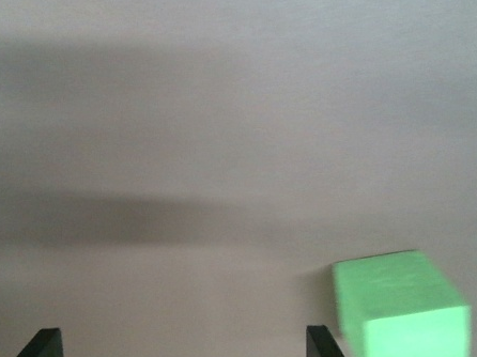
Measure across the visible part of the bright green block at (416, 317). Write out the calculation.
Actual size ≈ 8.1 cm
Endpoints: (341, 329), (469, 310)
Size in pixels = √((469 − 341)² + (329 − 310)²) = 129 px
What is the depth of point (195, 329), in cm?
30.6
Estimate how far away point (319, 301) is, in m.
0.300
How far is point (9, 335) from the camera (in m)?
0.304
